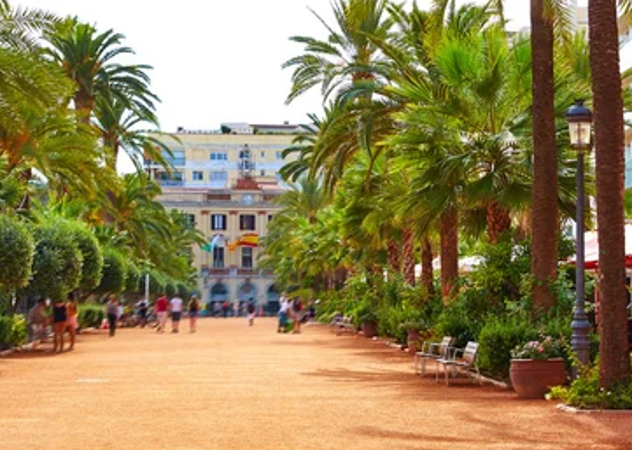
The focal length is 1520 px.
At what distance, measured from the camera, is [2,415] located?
1864 centimetres

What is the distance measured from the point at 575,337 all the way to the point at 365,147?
1728cm

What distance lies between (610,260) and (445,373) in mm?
7565

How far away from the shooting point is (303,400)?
20892 mm

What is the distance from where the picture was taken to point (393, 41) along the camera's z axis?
43.6 m

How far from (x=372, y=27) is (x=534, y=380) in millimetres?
26171

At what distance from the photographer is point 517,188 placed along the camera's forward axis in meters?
28.7

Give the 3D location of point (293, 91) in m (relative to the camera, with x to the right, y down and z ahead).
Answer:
(-0.75, -4.40, 50.19)

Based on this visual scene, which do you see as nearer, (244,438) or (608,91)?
(244,438)

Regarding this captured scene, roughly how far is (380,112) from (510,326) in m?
15.3

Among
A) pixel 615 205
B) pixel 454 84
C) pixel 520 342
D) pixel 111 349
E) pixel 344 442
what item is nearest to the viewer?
pixel 344 442

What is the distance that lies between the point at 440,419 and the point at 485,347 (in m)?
6.48

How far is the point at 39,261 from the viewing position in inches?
1607

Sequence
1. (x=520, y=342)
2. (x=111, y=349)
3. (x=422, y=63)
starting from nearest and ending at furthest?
(x=520, y=342) → (x=422, y=63) → (x=111, y=349)

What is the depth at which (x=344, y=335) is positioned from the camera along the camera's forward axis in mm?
54570

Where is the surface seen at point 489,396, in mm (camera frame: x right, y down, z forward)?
(2476, 2451, 21948)

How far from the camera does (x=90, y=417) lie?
18212 mm

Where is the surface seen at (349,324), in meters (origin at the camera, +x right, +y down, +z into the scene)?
(1.25, 3.76, 57.55)

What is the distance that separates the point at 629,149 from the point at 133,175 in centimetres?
2621

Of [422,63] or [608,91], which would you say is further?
[422,63]

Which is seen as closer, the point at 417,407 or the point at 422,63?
the point at 417,407

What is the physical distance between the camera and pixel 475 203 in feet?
96.1

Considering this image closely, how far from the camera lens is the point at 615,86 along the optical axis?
19.2m
